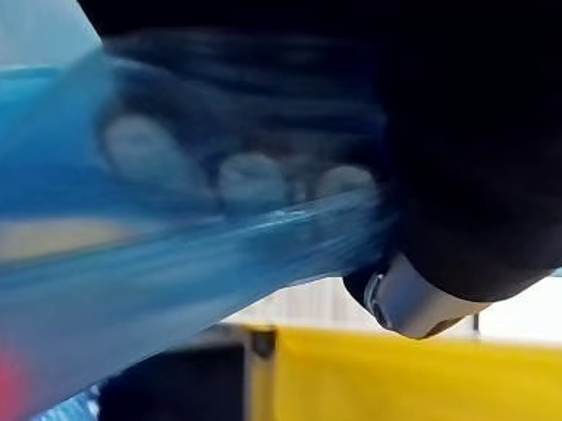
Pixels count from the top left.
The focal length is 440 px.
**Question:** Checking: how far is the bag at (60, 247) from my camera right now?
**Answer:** Close to 4.2 inches.

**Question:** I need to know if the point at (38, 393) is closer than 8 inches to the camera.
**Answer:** yes

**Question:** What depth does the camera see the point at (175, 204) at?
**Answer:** Its depth is about 4.0 inches.

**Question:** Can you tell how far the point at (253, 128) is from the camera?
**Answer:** Depth: 3.9 inches.

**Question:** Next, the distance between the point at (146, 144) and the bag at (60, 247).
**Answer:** Roughly 1.1 inches in a straight line.

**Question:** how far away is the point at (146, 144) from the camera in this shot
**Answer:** It's about 4.0 inches away.

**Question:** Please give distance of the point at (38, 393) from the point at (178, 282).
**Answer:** roughly 1.8 inches

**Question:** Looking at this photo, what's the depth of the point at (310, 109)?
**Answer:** That's 3.6 inches.

